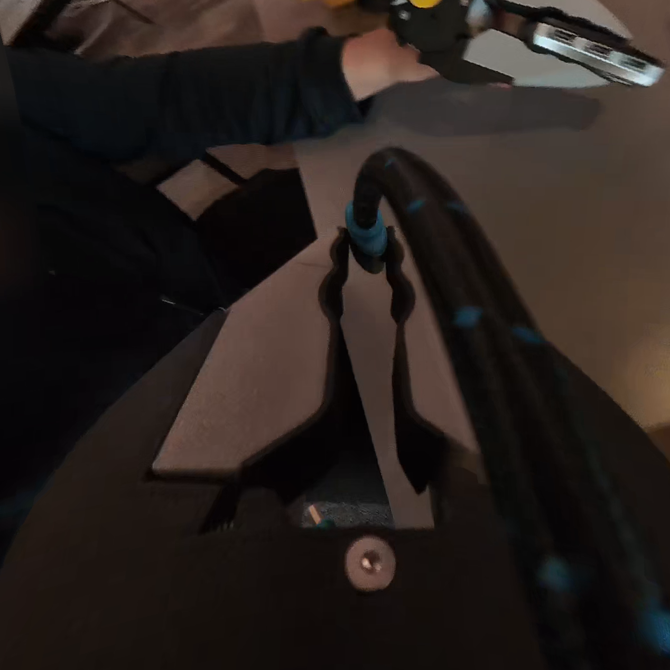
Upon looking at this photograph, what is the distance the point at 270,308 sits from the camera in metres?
0.098

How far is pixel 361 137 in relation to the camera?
1.381 feet

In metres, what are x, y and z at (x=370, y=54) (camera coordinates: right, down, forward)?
(0.032, -0.250, 0.345)

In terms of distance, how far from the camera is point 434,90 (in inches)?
15.40

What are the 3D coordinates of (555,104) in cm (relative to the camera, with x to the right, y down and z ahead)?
(20.0, -20.8, 34.4)

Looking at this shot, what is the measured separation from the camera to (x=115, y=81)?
1.395 feet

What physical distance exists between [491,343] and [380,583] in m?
0.032

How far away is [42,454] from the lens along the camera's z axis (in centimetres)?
42.3

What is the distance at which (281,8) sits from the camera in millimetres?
482

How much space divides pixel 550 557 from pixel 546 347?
2.4 cm

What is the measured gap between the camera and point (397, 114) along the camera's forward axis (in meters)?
0.407

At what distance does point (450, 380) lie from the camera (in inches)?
3.04

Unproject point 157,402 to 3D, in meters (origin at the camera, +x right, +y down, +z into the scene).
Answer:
(-0.030, 0.011, 0.079)

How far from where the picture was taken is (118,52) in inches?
70.72

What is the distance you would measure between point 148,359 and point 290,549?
457 mm

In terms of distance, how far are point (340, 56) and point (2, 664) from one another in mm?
422
